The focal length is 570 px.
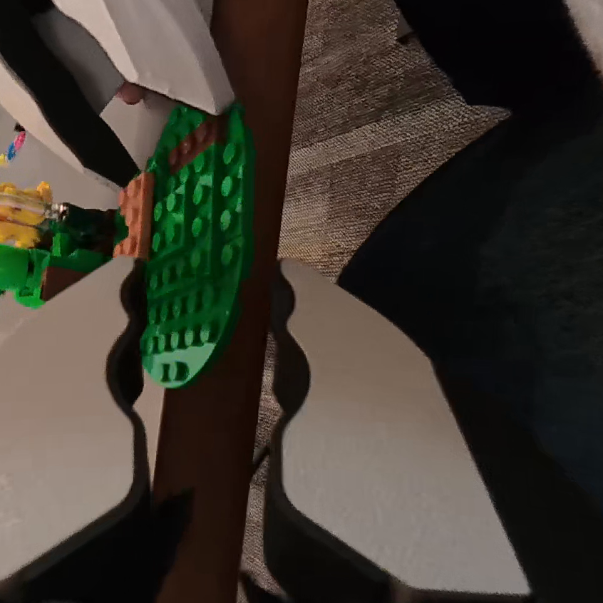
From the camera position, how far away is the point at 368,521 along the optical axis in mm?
72

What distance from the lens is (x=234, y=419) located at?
6.45 inches

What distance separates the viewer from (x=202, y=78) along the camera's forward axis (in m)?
0.127

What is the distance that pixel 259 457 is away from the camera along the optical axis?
1068mm

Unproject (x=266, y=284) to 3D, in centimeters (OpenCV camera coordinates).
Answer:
(-1.2, -0.5, 17.2)

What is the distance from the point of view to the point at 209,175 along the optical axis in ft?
0.437

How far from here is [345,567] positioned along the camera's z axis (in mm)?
68

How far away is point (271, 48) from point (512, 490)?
14.1cm

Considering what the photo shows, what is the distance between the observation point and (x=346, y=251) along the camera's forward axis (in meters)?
1.196

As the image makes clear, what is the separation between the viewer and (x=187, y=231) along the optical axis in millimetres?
135

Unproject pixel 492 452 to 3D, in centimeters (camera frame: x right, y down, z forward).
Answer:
(2.5, 2.1, 8.4)

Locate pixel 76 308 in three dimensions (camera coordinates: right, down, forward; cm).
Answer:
(-4.2, 0.1, 10.1)

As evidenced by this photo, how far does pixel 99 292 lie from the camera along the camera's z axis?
4.21 inches
